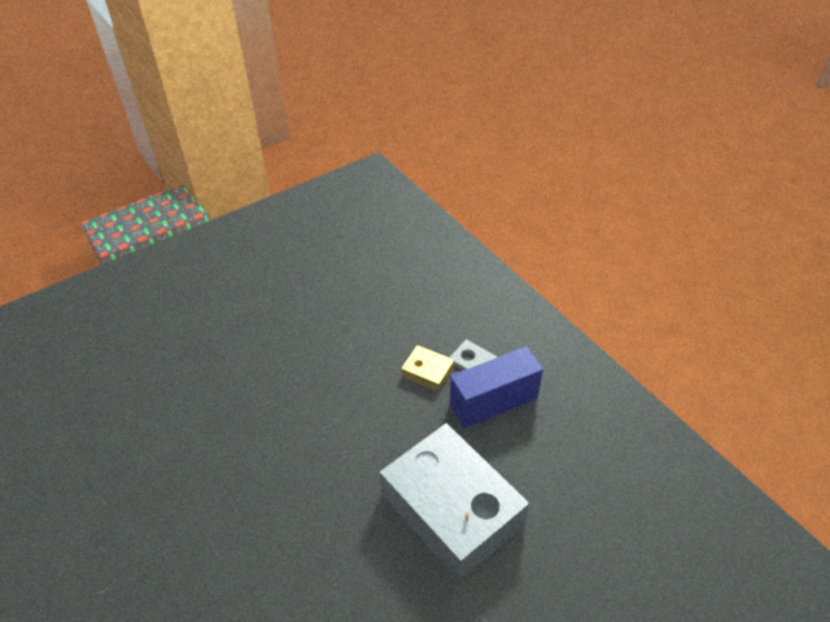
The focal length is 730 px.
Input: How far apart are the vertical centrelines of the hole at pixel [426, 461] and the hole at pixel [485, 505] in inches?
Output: around 4 in
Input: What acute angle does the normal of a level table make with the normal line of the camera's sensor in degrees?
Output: around 43°
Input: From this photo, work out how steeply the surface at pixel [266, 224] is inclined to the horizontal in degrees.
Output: around 0°
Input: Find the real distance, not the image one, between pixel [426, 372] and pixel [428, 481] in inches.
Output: around 8 in
